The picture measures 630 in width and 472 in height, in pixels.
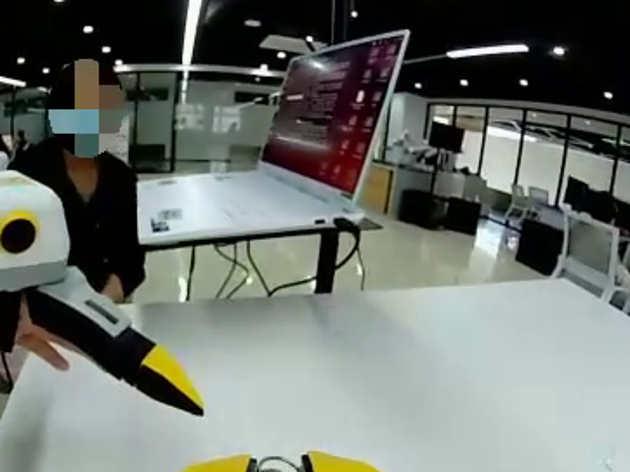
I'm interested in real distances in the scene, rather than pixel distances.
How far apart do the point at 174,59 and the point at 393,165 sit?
3715 mm

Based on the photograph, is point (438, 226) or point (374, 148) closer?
point (374, 148)

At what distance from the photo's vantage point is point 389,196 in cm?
523.1

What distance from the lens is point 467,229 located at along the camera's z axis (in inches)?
204.22

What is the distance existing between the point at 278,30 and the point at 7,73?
4.137m

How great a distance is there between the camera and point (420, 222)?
513.5 centimetres

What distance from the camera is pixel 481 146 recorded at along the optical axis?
225.67 inches

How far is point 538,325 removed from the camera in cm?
56.9

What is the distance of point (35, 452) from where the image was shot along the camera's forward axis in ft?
0.642

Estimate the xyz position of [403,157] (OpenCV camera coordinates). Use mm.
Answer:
(1370, -1238, 5510)

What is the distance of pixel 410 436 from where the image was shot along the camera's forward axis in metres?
0.295

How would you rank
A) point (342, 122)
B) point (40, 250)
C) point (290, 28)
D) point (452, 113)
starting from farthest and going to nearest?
point (452, 113) > point (290, 28) > point (342, 122) > point (40, 250)

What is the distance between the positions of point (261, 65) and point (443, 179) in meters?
3.266

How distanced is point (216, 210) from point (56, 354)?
251 millimetres

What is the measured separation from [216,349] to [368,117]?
32.8 centimetres

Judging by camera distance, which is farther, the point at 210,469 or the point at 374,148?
the point at 374,148

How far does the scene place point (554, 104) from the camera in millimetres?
4758

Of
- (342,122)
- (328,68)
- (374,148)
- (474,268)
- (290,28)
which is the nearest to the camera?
(374,148)

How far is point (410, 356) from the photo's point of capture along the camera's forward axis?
17.05 inches

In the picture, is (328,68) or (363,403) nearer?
(363,403)

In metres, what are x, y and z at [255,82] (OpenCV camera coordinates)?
(-0.849, -2.446, 5.414)

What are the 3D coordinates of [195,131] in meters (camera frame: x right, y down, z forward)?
(-1.745, -1.637, 5.223)

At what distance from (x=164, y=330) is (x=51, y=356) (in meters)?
0.201
